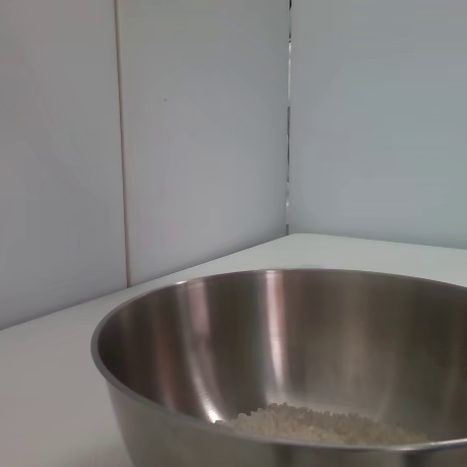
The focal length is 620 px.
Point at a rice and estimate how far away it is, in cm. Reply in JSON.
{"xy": [277, 420], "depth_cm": 37.9}
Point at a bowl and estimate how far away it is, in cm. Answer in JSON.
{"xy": [430, 357], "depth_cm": 35.7}
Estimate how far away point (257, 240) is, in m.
0.936
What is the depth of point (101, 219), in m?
0.659
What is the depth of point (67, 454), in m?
0.360
